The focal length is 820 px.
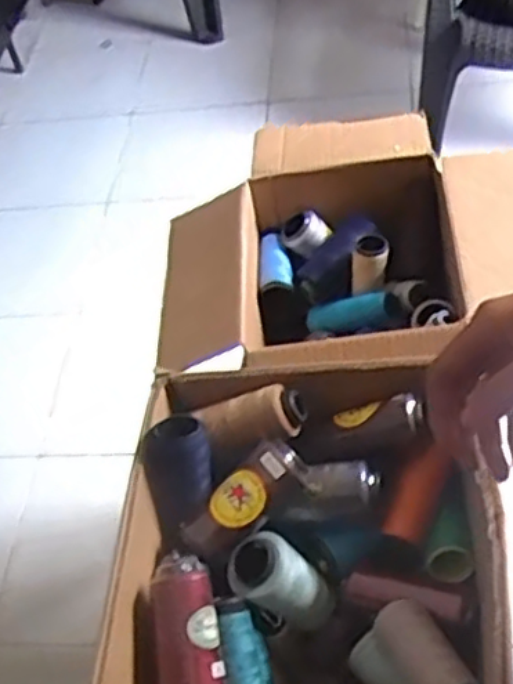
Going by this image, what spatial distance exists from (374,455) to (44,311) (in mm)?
1372

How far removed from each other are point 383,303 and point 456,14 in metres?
1.211

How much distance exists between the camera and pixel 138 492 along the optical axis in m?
0.649

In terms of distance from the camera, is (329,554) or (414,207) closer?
(329,554)

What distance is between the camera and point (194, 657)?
1.917ft

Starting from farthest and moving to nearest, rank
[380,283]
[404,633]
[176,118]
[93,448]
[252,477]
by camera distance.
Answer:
1. [176,118]
2. [93,448]
3. [380,283]
4. [252,477]
5. [404,633]

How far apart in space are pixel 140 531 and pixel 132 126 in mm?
1853

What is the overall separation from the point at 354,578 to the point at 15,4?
238.7cm

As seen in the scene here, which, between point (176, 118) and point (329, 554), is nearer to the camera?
point (329, 554)

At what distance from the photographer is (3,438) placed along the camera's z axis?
5.756ft

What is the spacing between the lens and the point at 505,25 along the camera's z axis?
181.5 centimetres

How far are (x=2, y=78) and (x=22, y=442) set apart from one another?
3.981 ft

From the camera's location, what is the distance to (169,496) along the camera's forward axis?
0.662 m

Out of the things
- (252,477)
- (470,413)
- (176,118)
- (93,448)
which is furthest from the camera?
(176,118)

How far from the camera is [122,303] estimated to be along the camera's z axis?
2023mm

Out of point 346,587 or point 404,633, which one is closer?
point 404,633

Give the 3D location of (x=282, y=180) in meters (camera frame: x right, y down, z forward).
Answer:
(0.032, -0.188, 0.993)

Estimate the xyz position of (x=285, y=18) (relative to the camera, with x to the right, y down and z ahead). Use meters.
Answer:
(0.090, -0.968, 2.609)

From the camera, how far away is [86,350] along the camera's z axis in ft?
6.332

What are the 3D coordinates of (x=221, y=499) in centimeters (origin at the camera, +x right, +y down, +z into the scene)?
(-2.8, 12.8, 65.4)

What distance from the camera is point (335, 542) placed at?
701 millimetres

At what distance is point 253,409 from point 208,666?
21.7 cm

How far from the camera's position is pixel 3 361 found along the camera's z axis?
186.0cm
